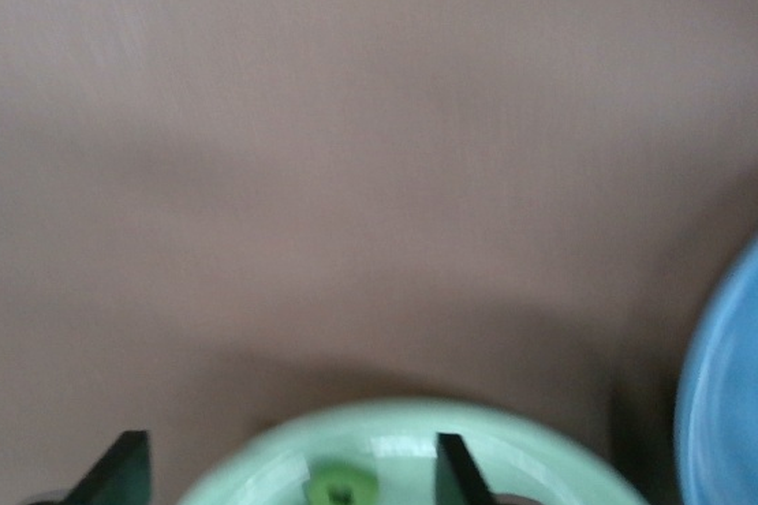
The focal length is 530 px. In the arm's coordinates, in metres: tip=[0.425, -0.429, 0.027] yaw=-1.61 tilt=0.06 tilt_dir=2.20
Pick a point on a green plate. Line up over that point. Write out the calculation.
Green plate: pixel (246, 500)
Where the gripper would land: (297, 442)
Gap right in the image ≈ -0.020 m
Gap up in the image ≈ -0.027 m
Image right, in the arm's axes = (cos(yaw), sin(yaw)) = (cos(-1.61), sin(-1.61)) = (-0.039, -0.999)
Image up, in the arm's axes = (-sin(yaw), cos(yaw)) = (0.999, -0.039)
Move = gap right × image right + gap up × image up = -0.020 × (-0.039, -0.999) + (-0.027) × (0.999, -0.039) = (-0.026, 0.021) m
New position = tip + move = (0.425, -0.429) + (-0.026, 0.021) = (0.399, -0.408) m
Distance to move = √((-0.026)² + 0.021²) = 0.033 m
Lined up before the move (within 0.02 m)? 0.033 ≥ 0.02, so no
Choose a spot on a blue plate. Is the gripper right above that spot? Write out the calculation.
Blue plate: pixel (717, 407)
Where the gripper would land: (297, 442)
Gap right in the image ≈ 0.141 m
Gap up in the image ≈ 0.011 m
Image right, in the arm's axes = (cos(yaw), sin(yaw)) = (cos(-1.61), sin(-1.61)) = (-0.039, -0.999)
Image up, in the arm's axes = (-sin(yaw), cos(yaw)) = (0.999, -0.039)
Move = gap right × image right + gap up × image up = 0.141 × (-0.039, -0.999) + 0.011 × (0.999, -0.039) = (0.005, -0.141) m
New position = tip + move = (0.425, -0.429) + (0.005, -0.141) = (0.430, -0.570) m
Distance to move = √(0.005² + (-0.141)²) = 0.141 m
Lined up (within 0.02 m)? 0.141 ≥ 0.02, so no
